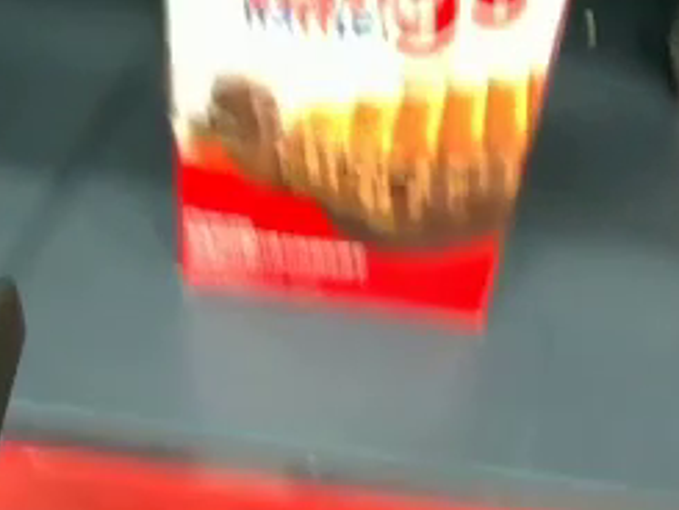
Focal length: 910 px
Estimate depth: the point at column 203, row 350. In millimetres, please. I'd estimate 273 millimetres.
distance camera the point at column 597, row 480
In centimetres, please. Around 24.5 centimetres.
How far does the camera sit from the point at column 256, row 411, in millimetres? The camera is 254 millimetres from the point at column 256, row 411.
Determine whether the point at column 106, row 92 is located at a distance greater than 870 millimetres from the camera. Nope
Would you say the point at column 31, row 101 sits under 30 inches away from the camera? Yep
